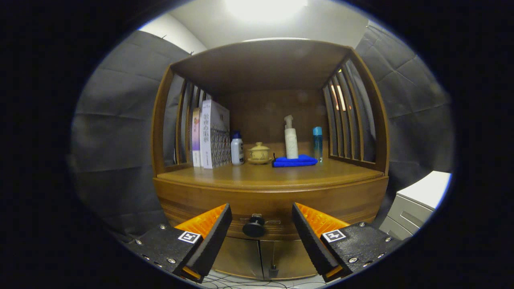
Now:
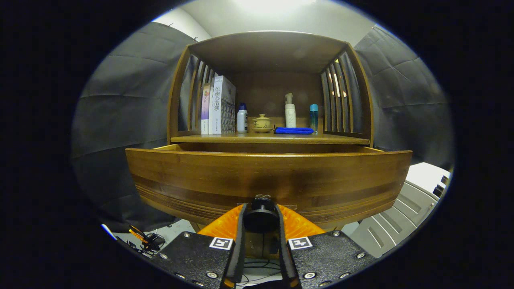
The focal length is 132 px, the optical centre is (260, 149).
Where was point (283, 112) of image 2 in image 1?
[283, 138]
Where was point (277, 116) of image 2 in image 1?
[276, 142]
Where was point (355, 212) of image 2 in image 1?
hidden
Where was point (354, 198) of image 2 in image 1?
hidden
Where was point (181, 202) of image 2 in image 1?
hidden
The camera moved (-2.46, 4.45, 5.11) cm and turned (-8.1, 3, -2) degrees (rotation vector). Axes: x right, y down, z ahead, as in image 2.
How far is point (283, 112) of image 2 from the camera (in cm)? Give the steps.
Match in image 1: (283, 138)
Lens distortion: too large to triangulate
Estimated depth ≈ 62.7 cm
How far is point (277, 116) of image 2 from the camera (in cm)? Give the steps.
Match in image 1: (276, 142)
Lens distortion: too large to triangulate
Estimated depth ≈ 63.3 cm
